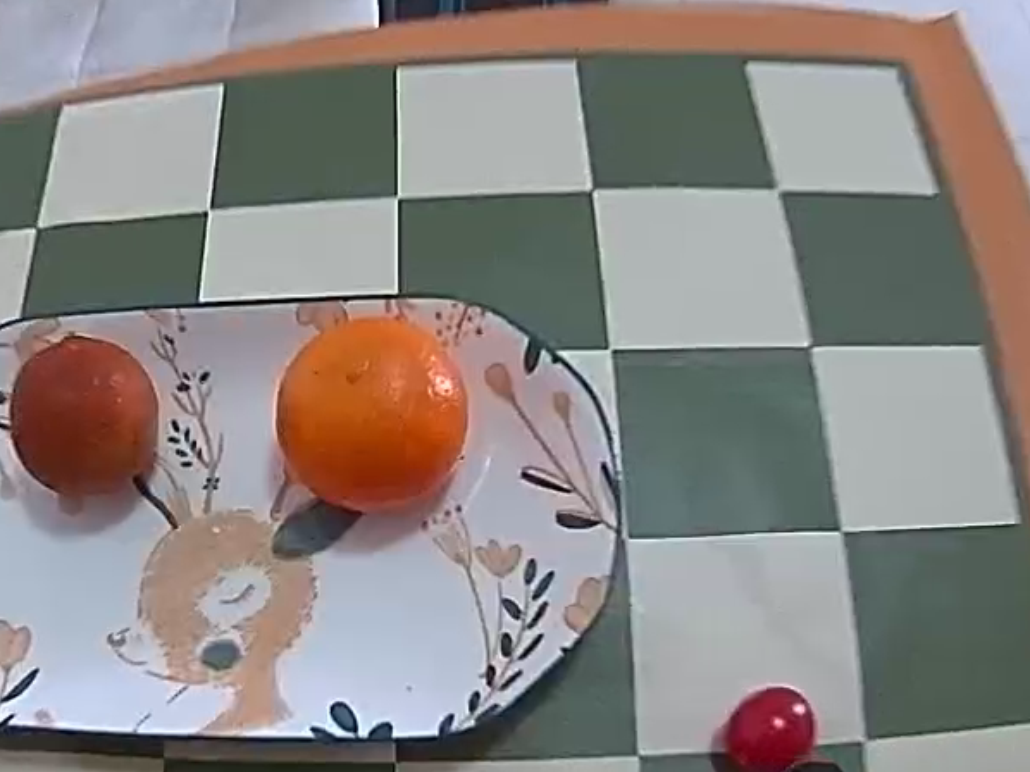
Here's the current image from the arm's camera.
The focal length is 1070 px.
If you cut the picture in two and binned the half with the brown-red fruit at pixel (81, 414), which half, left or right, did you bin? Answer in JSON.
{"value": "left"}
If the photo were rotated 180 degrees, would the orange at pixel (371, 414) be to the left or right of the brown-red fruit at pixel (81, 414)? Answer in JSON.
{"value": "left"}
